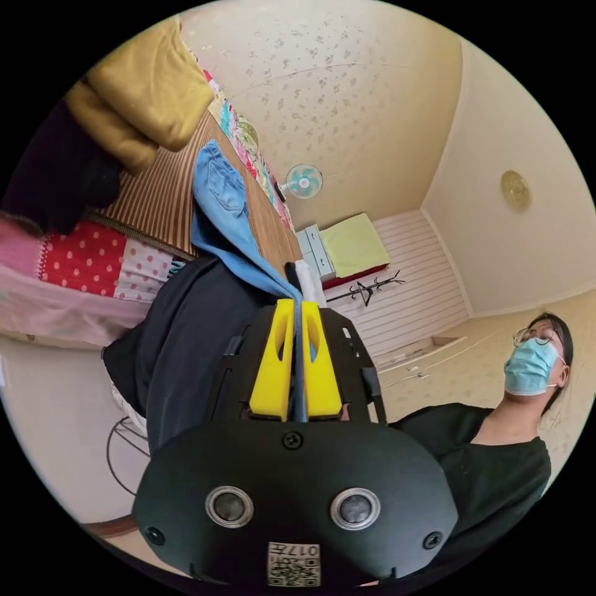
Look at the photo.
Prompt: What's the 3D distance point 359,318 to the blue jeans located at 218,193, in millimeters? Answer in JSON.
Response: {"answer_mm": 3291}

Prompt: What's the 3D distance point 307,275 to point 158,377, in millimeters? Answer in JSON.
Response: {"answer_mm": 1033}

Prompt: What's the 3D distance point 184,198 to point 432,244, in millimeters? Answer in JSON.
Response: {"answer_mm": 4420}

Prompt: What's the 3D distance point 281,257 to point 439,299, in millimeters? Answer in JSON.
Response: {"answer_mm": 3616}

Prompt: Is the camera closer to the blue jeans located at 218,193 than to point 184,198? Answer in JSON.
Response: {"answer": false}

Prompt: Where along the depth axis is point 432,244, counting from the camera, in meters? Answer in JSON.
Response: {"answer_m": 3.171}

